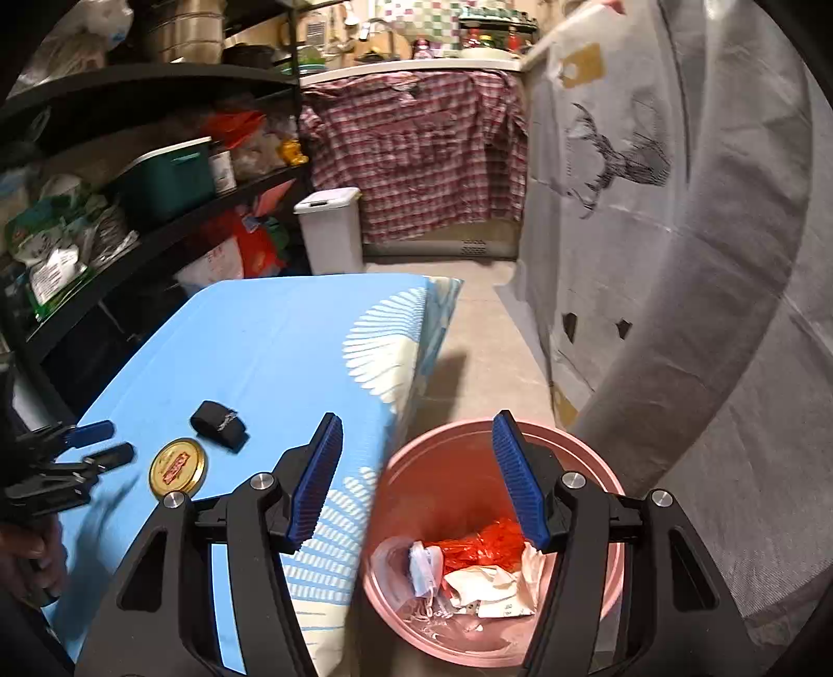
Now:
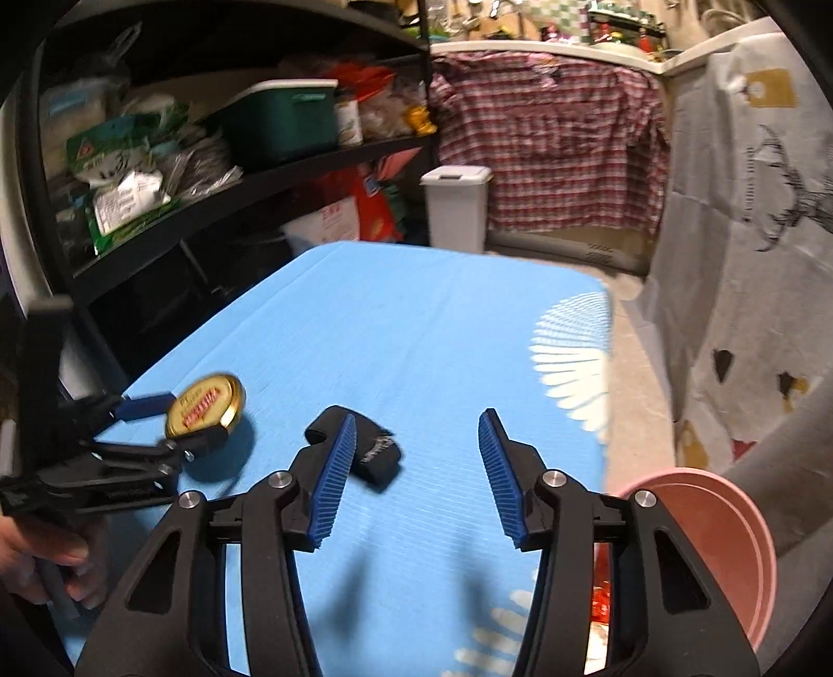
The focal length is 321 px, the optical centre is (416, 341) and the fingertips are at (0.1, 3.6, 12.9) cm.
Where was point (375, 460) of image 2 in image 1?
[226, 429]
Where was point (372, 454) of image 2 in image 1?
[223, 425]
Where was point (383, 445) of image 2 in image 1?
[229, 419]
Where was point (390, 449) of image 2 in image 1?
[235, 421]
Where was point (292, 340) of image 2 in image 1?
[182, 367]
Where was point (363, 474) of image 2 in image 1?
[221, 440]
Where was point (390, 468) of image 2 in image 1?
[238, 435]
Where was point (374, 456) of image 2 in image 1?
[225, 426]
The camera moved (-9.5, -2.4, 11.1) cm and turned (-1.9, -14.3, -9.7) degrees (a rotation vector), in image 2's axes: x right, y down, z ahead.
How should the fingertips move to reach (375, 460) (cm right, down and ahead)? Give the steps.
Same point in image 1: (226, 429)
Lens distortion: noticeable, but triangulation still works here
Corrected for the turn = (226, 429) rotated by (1.9, 14.3, 9.7) degrees = (313, 386)
Shift in y = 386 − 460 = -74 px
Pixels from centre = 386 − 341 = 45 px
Depth = (focal length × move down − pixels from centre × move ahead) ÷ shift = (321 × (-2.4) − 45 × 11.1) ÷ (-74) = (-770.4 − 499.5) ÷ (-74) = -1269.9 ÷ (-74) = 17.2 cm
Right of the camera ≈ -2.3 cm
Down from the camera ≈ 6.7 cm
From the fingertips = (right, down, depth) − fingertips = (-2.3, 6.7, 17.2) − (0.1, 3.6, 12.9) = (-2.4, 3.1, 4.3) cm
Between the fingers? no
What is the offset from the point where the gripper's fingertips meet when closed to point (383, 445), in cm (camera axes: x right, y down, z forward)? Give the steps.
Same point in image 1: (229, 419)
Lens distortion: noticeable, but triangulation still works here
Corrected for the turn = (229, 419) rotated by (1.9, 14.3, 9.7) degrees = (317, 378)
Shift in y = 378 − 445 = -67 px
Pixels from centre = 378 − 341 = 37 px
Depth = (focal length × move down − pixels from centre × move ahead) ÷ shift = (321 × (-2.4) − 37 × 11.1) ÷ (-67) = (-770.4 − 410.7) ÷ (-67) = -1181.1 ÷ (-67) = 17.6 cm
Right of the camera ≈ -1.9 cm
Down from the camera ≈ 5.9 cm
From the fingertips = (right, down, depth) − fingertips = (-1.9, 5.9, 17.6) − (0.1, 3.6, 12.9) = (-2.0, 2.3, 4.7) cm
Between the fingers? no
